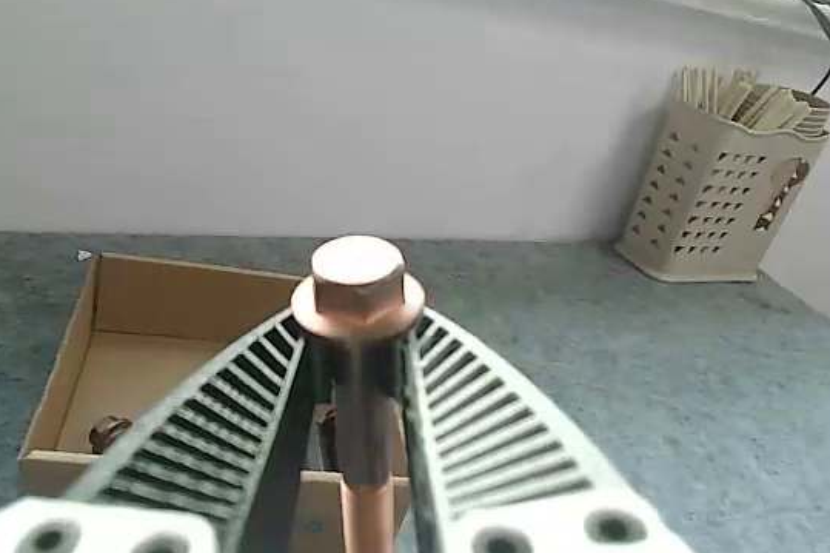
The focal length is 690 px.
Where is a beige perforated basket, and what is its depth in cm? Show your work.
Position in the image: (722, 182)
Edges: (686, 281), (746, 129)
Span in pixels = √((746 − 686)² + (281 − 129)²) = 163 px
Physical span ≈ 15.1 cm
Distance = focal length × physical span / span in pixels = 690 × 15.1 / 163 = 63.9 cm
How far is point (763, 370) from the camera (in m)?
0.55
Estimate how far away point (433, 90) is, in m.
0.54
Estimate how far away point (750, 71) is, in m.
0.65
